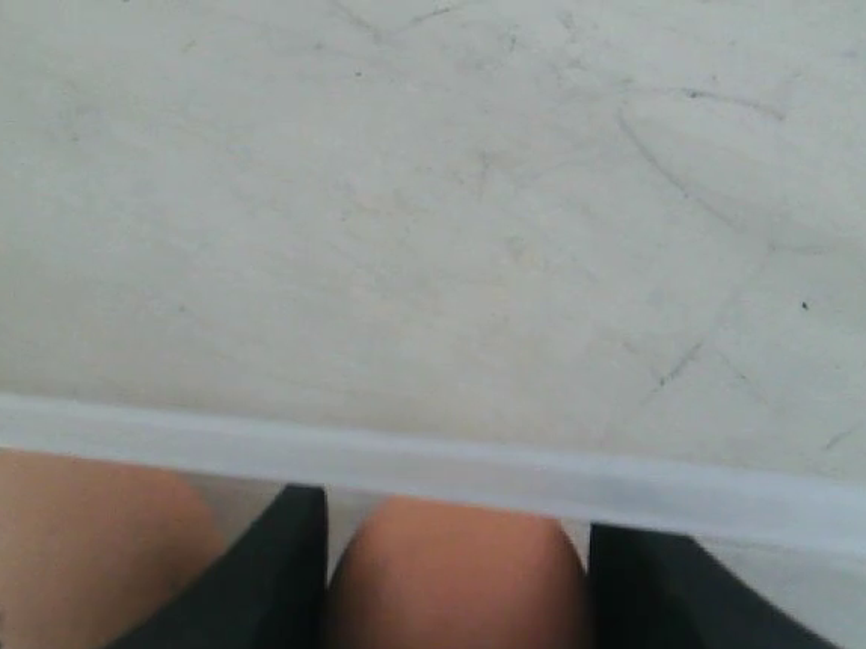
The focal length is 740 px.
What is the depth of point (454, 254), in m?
0.15
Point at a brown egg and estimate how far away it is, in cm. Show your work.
Position in the image: (459, 622)
Edges: (328, 612), (589, 612)
Apparent size = 589 − 328 = 261 px
Real size ≈ 3.5 cm
Depth = focal length × real size / apparent size = 740 × 3.5 / 261 = 9.9 cm
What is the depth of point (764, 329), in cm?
13.8
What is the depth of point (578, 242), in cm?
14.5
